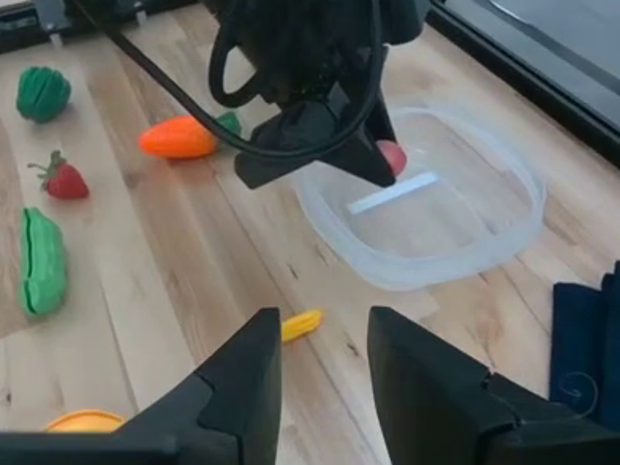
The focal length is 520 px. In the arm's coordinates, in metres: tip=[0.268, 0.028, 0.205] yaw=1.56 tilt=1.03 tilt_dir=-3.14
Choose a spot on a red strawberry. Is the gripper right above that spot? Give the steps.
Red strawberry: at (65, 187)
Spot straight below the gripper: below the picture
Error right in the picture: about -0.199 m
Error up in the picture: about 0.258 m
Picture right, in the arm's axes = (cos(yaw), sin(yaw)) = (cos(1.56), sin(1.56)) = (0.011, 1.000)
Picture up, in the arm's axes = (-sin(yaw), cos(yaw)) = (-1.000, 0.011)
Move = error right * picture right + error up * picture up = -0.199 * (0.011, 1.000) + 0.258 * (-1.000, 0.011) = (-0.260, -0.196) m
Goal = tip + move = (0.268, 0.028) + (-0.260, -0.196) = (0.008, -0.168) m
Length of the move = sqrt((-0.260)^2 + (-0.196)^2) = 0.326 m
Lined up (within 0.02 m)? 0.326 >= 0.02, so no
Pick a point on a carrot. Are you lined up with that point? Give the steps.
Carrot: at (177, 139)
Spot straight below the gripper: below the picture
Error right in the picture: about -0.104 m
Error up in the picture: about 0.304 m
Picture right, in the arm's axes = (cos(yaw), sin(yaw)) = (cos(1.56), sin(1.56)) = (0.011, 1.000)
Picture up, in the arm's axes = (-sin(yaw), cos(yaw)) = (-1.000, 0.011)
Move = error right * picture right + error up * picture up = -0.104 * (0.011, 1.000) + 0.304 * (-1.000, 0.011) = (-0.305, -0.101) m
Goal = tip + move = (0.268, 0.028) + (-0.305, -0.101) = (-0.037, -0.073) m
Length of the move = sqrt((-0.305)^2 + (-0.101)^2) = 0.321 m
Lined up (within 0.02 m)? 0.321 >= 0.02, so no
